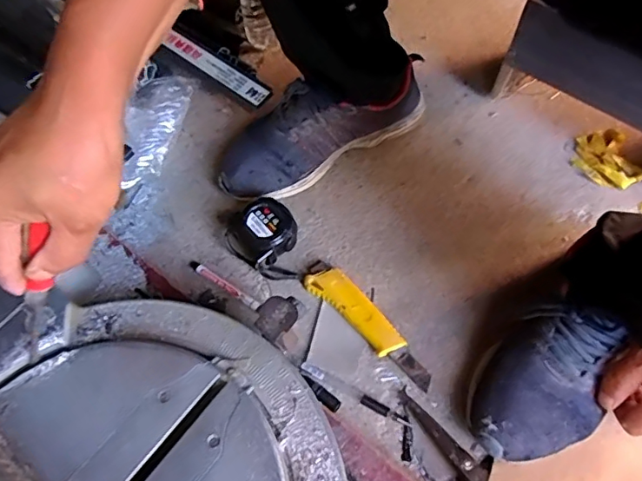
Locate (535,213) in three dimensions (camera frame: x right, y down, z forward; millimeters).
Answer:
(260, -33, 627)

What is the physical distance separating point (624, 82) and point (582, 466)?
15.47 inches

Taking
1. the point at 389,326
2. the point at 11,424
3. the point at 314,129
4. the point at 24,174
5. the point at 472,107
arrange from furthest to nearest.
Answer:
1. the point at 472,107
2. the point at 314,129
3. the point at 389,326
4. the point at 11,424
5. the point at 24,174

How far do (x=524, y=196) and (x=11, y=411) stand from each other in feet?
1.902

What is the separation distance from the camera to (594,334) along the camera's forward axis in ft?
1.517

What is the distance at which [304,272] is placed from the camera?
59.4cm

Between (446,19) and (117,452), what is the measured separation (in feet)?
2.385

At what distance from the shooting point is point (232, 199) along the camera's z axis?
2.129ft

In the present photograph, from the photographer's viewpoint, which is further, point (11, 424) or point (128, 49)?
point (11, 424)

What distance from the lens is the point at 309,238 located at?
0.618 metres

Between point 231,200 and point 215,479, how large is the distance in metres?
0.342

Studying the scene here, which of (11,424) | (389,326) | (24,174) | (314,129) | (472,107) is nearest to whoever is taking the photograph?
(24,174)

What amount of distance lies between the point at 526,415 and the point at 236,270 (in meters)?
0.336

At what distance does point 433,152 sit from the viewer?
672 mm

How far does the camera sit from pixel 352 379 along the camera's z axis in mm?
533

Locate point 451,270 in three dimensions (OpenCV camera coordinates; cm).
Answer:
(14.9, 3.4, 59.3)

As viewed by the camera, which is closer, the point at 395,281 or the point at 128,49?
the point at 128,49

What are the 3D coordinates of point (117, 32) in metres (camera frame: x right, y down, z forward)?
(-0.113, -0.116, 0.288)

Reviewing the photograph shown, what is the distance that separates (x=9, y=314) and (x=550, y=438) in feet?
1.627

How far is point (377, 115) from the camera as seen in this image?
0.617m

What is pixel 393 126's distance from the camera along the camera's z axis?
2.174 ft

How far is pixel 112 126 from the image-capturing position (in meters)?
0.305

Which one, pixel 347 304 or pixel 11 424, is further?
pixel 347 304
